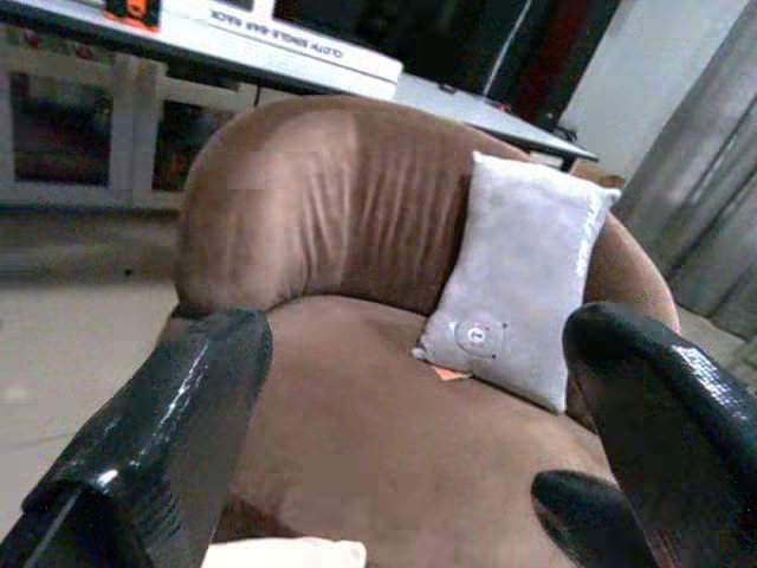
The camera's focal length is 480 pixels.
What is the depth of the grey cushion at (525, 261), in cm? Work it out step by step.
Actual size ≈ 40.1 cm
Edges: (489, 381), (553, 169)
Apparent size = √((553 − 489)² + (381 − 169)²) = 221 px
Distance from the camera = focal length × actual size / apparent size = 480 × 40.1 / 221 = 87.1 cm
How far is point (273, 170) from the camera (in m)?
0.761
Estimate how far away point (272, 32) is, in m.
1.194
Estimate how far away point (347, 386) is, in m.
0.708
